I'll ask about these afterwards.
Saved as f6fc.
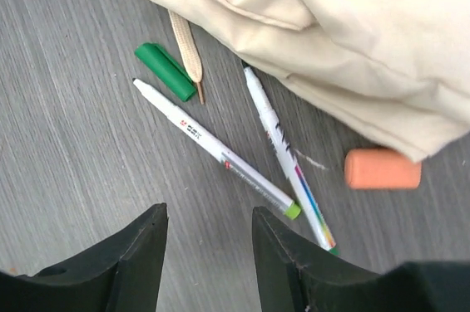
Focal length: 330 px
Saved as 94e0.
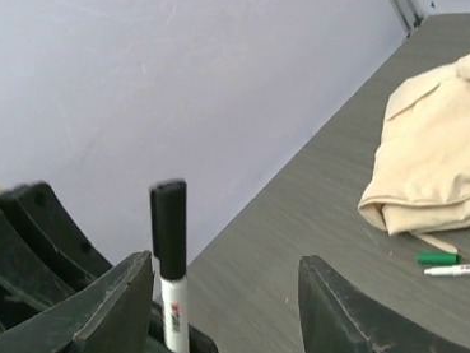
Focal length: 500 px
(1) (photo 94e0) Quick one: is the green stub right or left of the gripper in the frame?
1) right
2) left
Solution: 1)
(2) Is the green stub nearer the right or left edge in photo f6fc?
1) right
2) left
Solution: 2)
